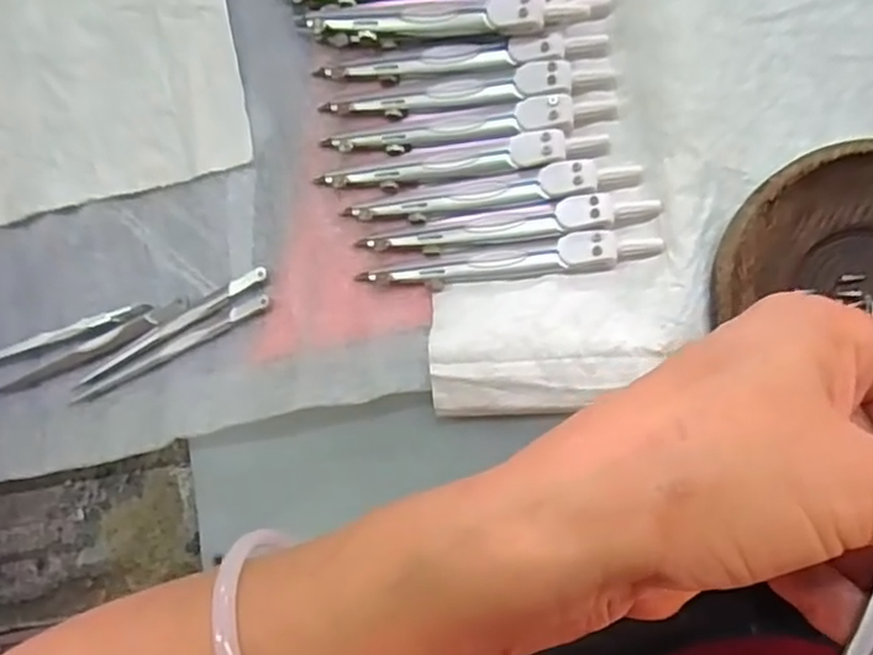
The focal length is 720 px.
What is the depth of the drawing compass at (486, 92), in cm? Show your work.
Edges: (320, 110), (613, 69)
Real size ≈ 13.0 cm
Apparent size = √((613 − 320)² + (110 − 69)²) = 296 px
Distance = focal length × real size ÷ apparent size = 720 × 13.0 ÷ 296 = 31.6 cm
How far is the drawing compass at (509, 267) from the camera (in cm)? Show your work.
Edges: (357, 275), (663, 244)
Real size ≈ 13.1 cm
Apparent size = √((663 − 357)² + (275 − 244)²) = 308 px
Distance = focal length × real size ÷ apparent size = 720 × 13.1 ÷ 308 = 30.6 cm
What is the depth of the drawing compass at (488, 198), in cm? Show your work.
Edges: (360, 218), (638, 166)
Real size ≈ 12.2 cm
Apparent size = √((638 − 360)² + (218 − 166)²) = 283 px
Distance = focal length × real size ÷ apparent size = 720 × 12.2 ÷ 283 = 31.0 cm
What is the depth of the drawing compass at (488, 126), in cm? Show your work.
Edges: (323, 144), (618, 103)
Real size ≈ 13.1 cm
Apparent size = √((618 − 323)² + (144 − 103)²) = 298 px
Distance = focal length × real size ÷ apparent size = 720 × 13.1 ÷ 298 = 31.7 cm
